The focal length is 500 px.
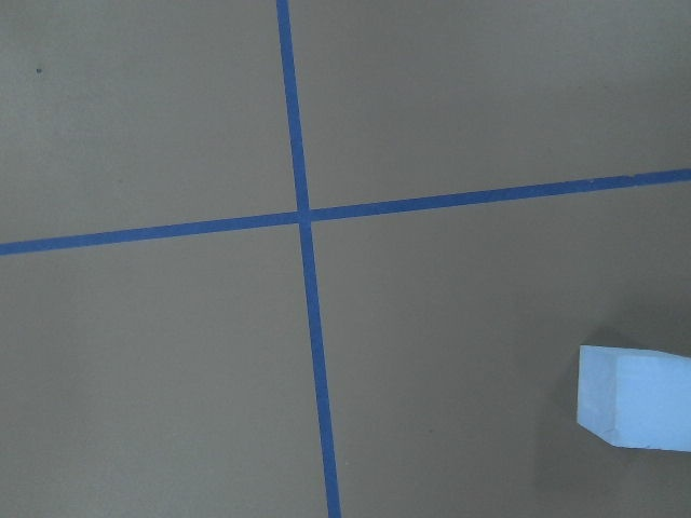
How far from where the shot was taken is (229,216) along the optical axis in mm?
405

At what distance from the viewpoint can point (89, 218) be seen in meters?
0.41

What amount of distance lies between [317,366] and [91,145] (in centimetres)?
25.9

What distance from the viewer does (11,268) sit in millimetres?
412

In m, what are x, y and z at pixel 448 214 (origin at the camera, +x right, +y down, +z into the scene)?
(0.082, -0.037, 0.396)

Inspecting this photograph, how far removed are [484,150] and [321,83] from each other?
14.1cm

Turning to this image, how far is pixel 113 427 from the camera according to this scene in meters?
0.41

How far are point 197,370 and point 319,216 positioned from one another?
15.8 centimetres

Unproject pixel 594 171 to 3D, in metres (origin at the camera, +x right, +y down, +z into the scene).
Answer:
(0.195, -0.071, 0.392)

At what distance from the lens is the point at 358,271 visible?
39.9 centimetres

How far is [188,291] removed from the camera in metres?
0.41

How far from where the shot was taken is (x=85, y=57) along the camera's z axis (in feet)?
1.36

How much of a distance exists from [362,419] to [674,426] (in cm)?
21.4

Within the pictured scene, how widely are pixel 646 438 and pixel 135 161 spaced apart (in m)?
0.43

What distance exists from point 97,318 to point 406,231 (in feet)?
0.85

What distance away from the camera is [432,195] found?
1.304 feet

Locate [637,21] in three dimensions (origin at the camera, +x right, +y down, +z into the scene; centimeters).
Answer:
(23.0, -18.9, 39.3)

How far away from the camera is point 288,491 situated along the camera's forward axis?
39.7cm
